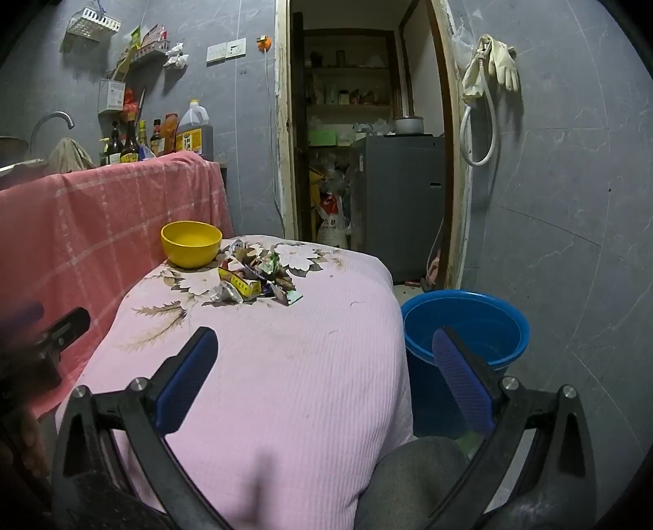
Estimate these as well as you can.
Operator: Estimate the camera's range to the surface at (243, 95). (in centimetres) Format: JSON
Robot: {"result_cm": 76.6}
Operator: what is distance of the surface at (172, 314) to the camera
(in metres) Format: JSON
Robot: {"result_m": 0.313}
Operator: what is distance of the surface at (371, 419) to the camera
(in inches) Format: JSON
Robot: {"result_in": 7.7}
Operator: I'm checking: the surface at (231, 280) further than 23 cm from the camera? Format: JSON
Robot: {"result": true}
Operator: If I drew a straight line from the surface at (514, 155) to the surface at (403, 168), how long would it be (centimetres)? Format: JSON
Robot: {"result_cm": 62.3}
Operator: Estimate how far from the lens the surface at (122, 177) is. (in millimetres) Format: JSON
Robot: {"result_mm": 341}
